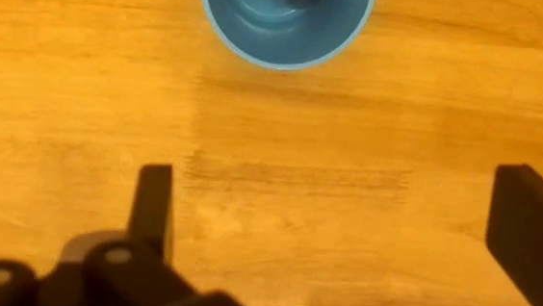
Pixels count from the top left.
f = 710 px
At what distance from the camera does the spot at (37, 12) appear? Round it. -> 0.38 m
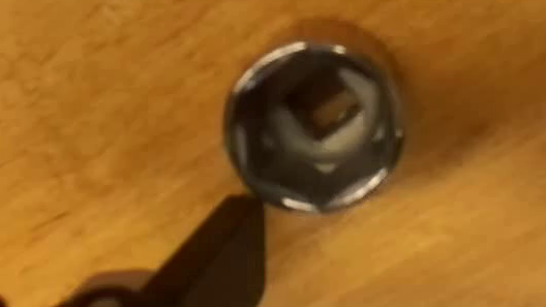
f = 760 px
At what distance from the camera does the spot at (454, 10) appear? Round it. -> 0.13 m
